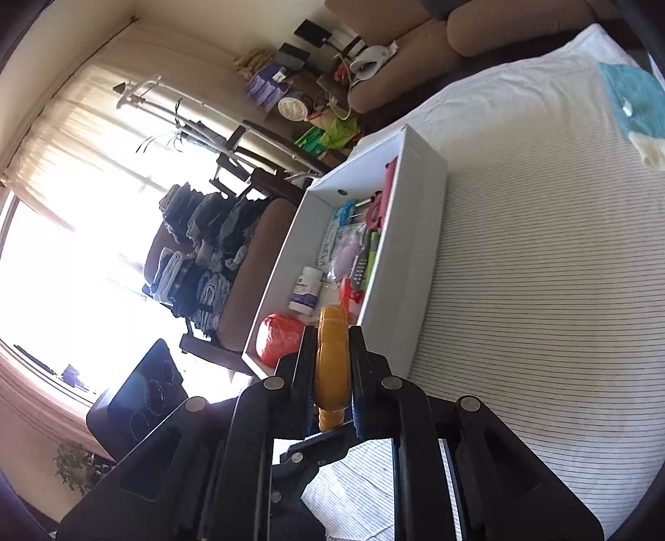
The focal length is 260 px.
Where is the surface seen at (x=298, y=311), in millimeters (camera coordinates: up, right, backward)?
(-83, -62, -498)

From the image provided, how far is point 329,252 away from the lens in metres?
0.520

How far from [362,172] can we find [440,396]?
1.198 feet

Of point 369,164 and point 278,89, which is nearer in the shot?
point 369,164

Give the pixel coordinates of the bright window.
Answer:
[62,250]

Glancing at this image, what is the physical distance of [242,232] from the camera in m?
1.153

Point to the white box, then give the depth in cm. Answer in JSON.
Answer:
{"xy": [416, 233], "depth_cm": 29.2}

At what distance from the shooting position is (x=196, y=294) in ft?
3.453

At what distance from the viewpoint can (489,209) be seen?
27.3 cm

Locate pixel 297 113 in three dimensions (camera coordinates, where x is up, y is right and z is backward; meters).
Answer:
(1.160, -0.243, -1.646)

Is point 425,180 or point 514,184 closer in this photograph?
point 514,184

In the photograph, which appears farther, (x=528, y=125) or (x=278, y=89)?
(x=278, y=89)

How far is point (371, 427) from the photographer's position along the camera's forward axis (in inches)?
2.64

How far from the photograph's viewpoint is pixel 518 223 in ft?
0.768

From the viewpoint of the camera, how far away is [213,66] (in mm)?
1416

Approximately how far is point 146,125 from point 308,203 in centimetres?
161.4

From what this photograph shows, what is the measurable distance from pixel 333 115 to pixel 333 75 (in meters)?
0.276

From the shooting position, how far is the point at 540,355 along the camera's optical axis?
0.164m

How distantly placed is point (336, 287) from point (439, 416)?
0.400 meters
